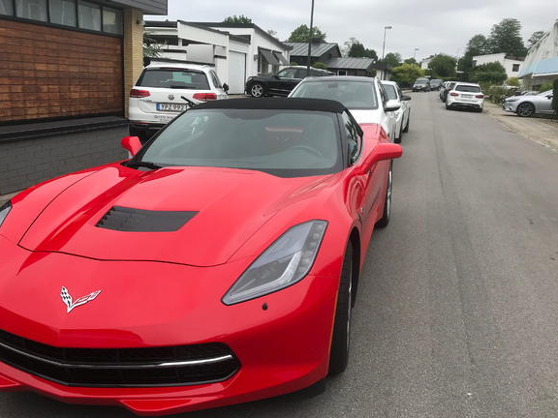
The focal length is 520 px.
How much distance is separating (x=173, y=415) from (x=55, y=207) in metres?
1.34

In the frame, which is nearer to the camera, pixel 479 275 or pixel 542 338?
pixel 542 338

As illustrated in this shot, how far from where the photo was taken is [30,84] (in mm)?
9147

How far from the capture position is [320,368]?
2.36m

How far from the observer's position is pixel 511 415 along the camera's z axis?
2.54 meters

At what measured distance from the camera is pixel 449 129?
18170 millimetres

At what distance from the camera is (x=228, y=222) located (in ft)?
8.59

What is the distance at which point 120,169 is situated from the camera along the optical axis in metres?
3.63

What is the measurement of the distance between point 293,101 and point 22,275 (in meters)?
2.66

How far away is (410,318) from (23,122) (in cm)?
794

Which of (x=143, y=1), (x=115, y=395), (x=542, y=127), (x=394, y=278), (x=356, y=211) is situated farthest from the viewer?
(x=542, y=127)

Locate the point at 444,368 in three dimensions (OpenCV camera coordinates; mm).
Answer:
(939, 906, 2958)

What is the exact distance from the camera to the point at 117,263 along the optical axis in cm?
231

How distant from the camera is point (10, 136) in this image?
702 centimetres

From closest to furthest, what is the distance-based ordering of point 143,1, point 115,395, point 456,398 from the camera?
point 115,395 < point 456,398 < point 143,1

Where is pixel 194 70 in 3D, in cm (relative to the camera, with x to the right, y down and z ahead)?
(-186, -305, 1137)

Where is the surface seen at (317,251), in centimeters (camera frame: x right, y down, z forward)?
(18, 20, 243)

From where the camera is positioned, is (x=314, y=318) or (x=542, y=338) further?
(x=542, y=338)

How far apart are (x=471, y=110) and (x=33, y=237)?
31133 millimetres

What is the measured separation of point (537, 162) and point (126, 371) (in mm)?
11457

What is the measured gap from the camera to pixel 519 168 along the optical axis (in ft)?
33.9

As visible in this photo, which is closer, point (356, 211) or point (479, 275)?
point (356, 211)

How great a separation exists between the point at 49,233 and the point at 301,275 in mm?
1306
